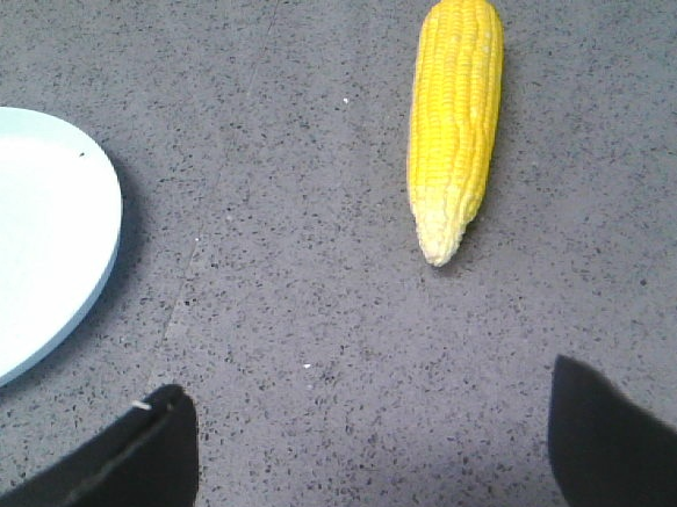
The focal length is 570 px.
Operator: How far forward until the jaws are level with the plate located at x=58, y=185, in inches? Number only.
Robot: 8.8
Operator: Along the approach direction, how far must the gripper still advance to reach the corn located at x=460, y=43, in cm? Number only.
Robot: 25.3
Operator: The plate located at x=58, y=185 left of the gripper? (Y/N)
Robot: Y
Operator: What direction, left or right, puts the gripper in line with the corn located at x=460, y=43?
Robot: right
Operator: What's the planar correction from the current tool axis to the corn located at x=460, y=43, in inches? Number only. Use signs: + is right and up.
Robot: [1.9, 2.9]
